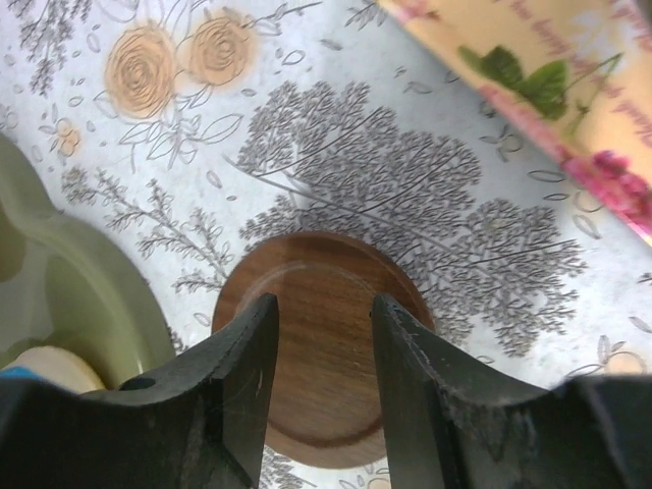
<question>From the camera, how far is point [312, 189] (millimetres)?</question>
<answer>It's about 166 millimeters away.</answer>
<question>How far from the camera would you say point [137, 259] is (millimetres)?</question>
<answer>That's 199 millimeters.</answer>
<question>What's the range from the camera to point [556, 446] (millimetres)?</question>
<answer>Around 37 millimeters.</answer>
